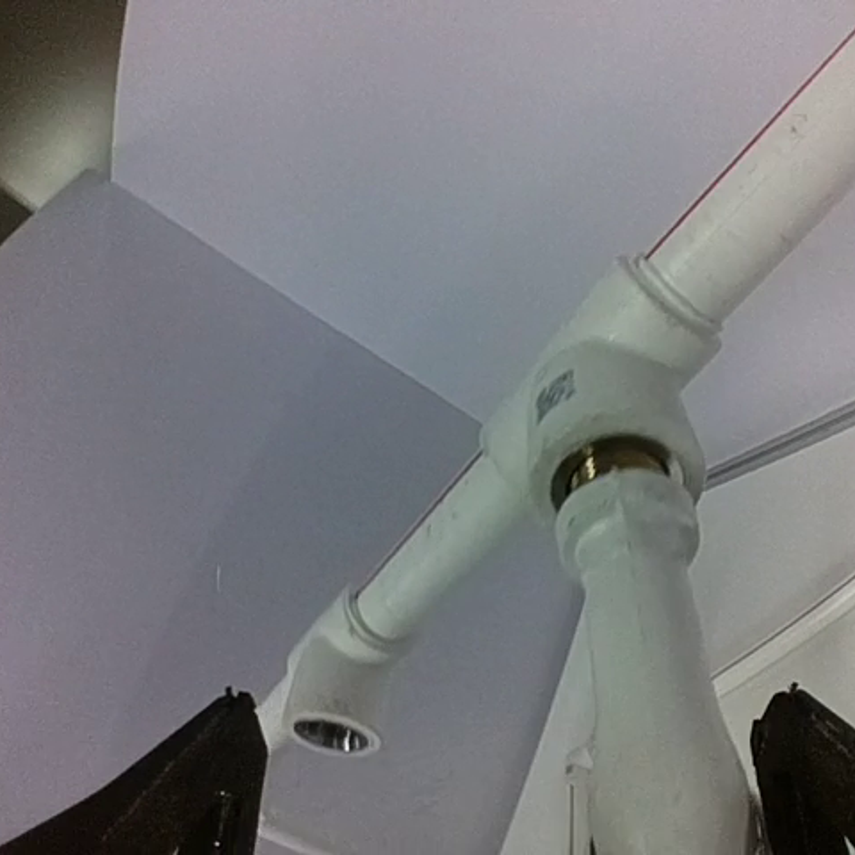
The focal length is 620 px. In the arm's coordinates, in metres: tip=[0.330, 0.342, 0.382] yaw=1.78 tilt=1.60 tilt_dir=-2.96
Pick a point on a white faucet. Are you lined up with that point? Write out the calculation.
White faucet: pixel (651, 659)
Going straight down, the gripper lands: right of the picture
Offset right in the picture ≈ 0.029 m, after correcting for the viewing angle (in raw pixels, the point is left of the landing spot)
Offset up in the picture ≈ -0.005 m
Picture right, in the arm's axes = (cos(yaw), sin(yaw)) = (cos(1.78), sin(1.78)) = (-0.208, 0.978)
Picture up, in the arm's axes = (-sin(yaw), cos(yaw)) = (-0.978, -0.208)
Move = offset right × picture right + offset up × picture up = 0.029 × (-0.208, 0.978) + (-0.005) × (-0.978, -0.208) = (-0.001, 0.029) m
New position = tip + move = (0.330, 0.342) + (-0.001, 0.029) = (0.329, 0.371) m
Length of the move = √((-0.001)² + 0.029²) = 0.029 m
Lined up (within 0.02 m)? 0.029 ≥ 0.02, so no
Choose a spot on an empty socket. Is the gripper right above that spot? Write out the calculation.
Empty socket: pixel (332, 731)
Going straight down, the gripper lands: right of the picture
Offset right in the picture ≈ -0.123 m
Offset up in the picture ≈ 0.075 m
Picture right, in the arm's axes = (cos(yaw), sin(yaw)) = (cos(1.78), sin(1.78)) = (-0.208, 0.978)
Picture up, in the arm's axes = (-sin(yaw), cos(yaw)) = (-0.978, -0.208)
Move = offset right × picture right + offset up × picture up = -0.123 × (-0.208, 0.978) + 0.075 × (-0.978, -0.208) = (-0.048, -0.136) m
New position = tip + move = (0.330, 0.342) + (-0.048, -0.136) = (0.282, 0.206) m
Length of the move = √((-0.048)² + (-0.136)²) = 0.144 m
Lined up (within 0.02 m)? 0.144 ≥ 0.02, so no
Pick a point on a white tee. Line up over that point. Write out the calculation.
White tee: pixel (594, 392)
Going straight down, the gripper lands: right of the picture
Offset right in the picture ≈ 0.042 m, after correcting for the viewing angle (in raw pixels, the point is left of the landing spot)
Offset up in the picture ≈ 0.049 m
Picture right, in the arm's axes = (cos(yaw), sin(yaw)) = (cos(1.78), sin(1.78)) = (-0.208, 0.978)
Picture up, in the arm's axes = (-sin(yaw), cos(yaw)) = (-0.978, -0.208)
Move = offset right × picture right + offset up × picture up = 0.042 × (-0.208, 0.978) + 0.049 × (-0.978, -0.208) = (-0.057, 0.031) m
New position = tip + move = (0.330, 0.342) + (-0.057, 0.031) = (0.273, 0.373) m
Length of the move = √((-0.057)² + 0.031²) = 0.065 m
Lined up to begin with (within 0.02 m)? 0.065 ≥ 0.02, so no
